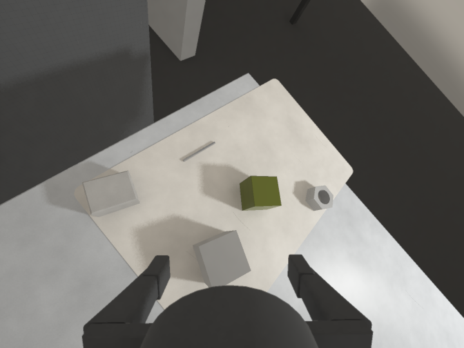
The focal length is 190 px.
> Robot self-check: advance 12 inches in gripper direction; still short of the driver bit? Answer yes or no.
No
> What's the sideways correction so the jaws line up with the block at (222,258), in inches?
Left 0.3 inches
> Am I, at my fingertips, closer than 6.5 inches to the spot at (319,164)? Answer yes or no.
No
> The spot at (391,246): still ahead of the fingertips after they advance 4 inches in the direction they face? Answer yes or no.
Yes
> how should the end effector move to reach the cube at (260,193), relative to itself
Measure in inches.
Right 1.6 inches, then up 0.7 inches, then forward 5.0 inches
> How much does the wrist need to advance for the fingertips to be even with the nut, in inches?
Approximately 7.9 inches
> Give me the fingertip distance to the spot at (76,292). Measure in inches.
Approximately 7.0 inches
